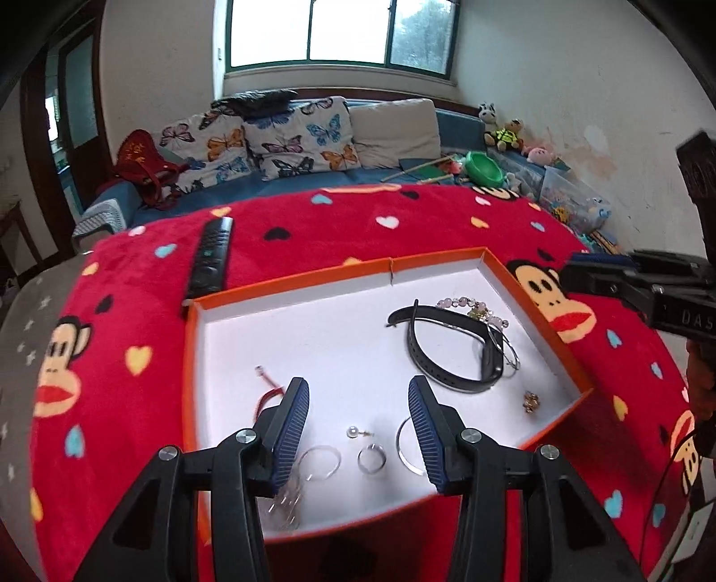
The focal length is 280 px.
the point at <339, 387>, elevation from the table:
0.00 m
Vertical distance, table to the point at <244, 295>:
0.02 m
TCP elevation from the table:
0.06 m
